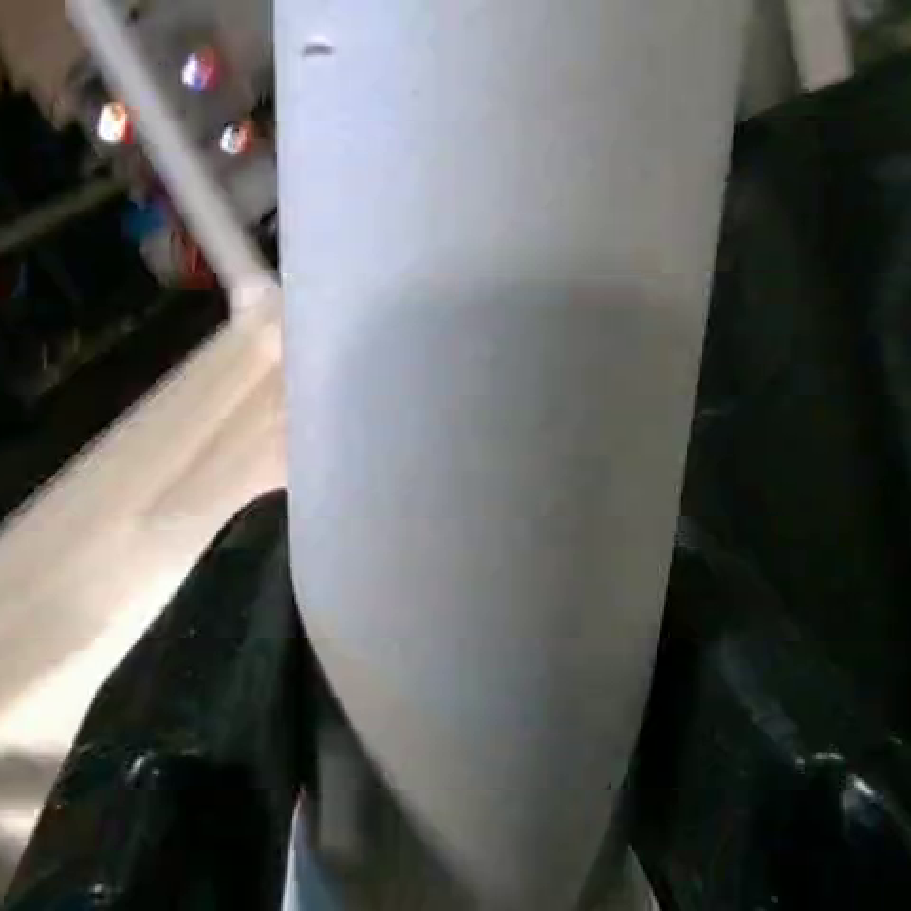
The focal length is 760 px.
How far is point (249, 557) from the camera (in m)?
0.080
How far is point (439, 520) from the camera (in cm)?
6.4
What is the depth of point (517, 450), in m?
0.061
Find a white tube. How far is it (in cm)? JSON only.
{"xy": [505, 166], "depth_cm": 5.4}
